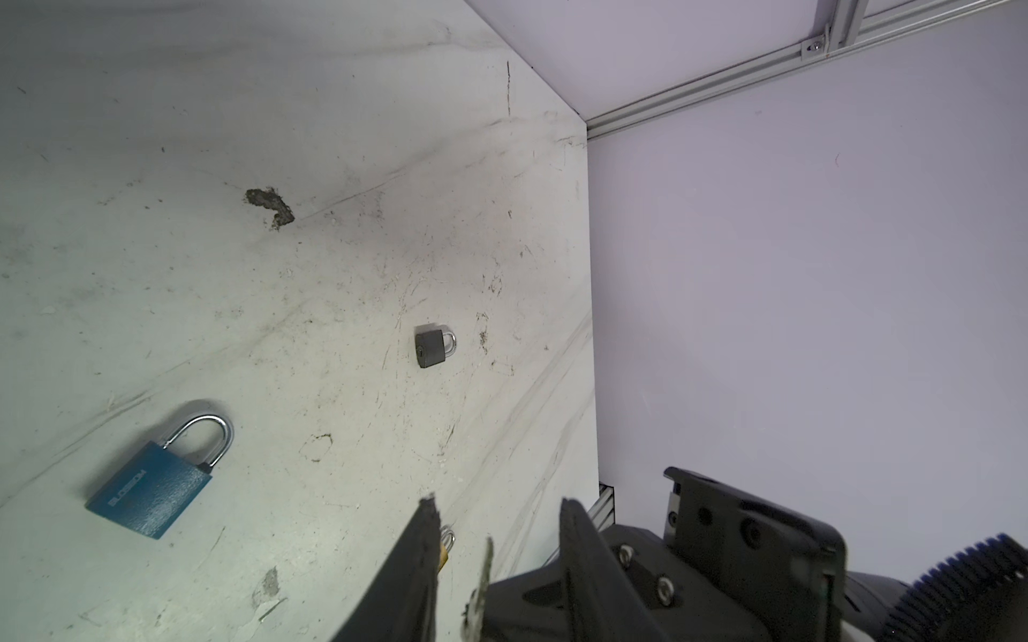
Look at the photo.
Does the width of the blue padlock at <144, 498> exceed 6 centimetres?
no
